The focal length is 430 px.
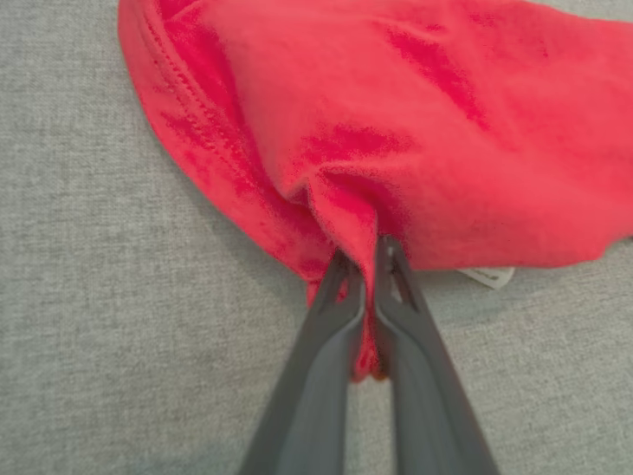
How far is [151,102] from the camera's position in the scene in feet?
0.447

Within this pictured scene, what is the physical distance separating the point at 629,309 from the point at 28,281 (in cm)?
19.7

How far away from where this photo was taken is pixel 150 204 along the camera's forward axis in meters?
0.128

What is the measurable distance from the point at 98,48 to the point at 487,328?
159 mm

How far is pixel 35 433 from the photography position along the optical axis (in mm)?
106

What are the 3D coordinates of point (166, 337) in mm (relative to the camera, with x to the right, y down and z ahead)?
(-40, 27, 118)

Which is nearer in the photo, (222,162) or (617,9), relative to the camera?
(222,162)

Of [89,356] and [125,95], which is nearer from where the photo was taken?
[89,356]

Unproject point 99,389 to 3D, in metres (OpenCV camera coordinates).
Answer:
(-0.054, 0.038, 0.111)

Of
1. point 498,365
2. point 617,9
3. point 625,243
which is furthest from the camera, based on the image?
point 617,9

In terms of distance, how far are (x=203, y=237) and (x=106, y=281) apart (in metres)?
0.028

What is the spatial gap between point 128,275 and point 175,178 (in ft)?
0.106

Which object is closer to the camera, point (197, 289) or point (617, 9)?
point (197, 289)

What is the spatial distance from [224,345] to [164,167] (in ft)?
0.187

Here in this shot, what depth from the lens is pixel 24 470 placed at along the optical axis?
4.06 inches

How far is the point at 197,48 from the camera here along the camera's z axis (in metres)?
0.141

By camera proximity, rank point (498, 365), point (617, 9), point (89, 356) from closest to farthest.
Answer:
1. point (89, 356)
2. point (498, 365)
3. point (617, 9)

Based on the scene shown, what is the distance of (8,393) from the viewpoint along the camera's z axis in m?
0.107

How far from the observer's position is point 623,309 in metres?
0.149

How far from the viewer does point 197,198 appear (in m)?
0.133

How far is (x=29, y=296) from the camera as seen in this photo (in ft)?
0.376

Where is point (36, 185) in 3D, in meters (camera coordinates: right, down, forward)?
(-0.078, -0.015, 0.124)

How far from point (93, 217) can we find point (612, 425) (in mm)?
179
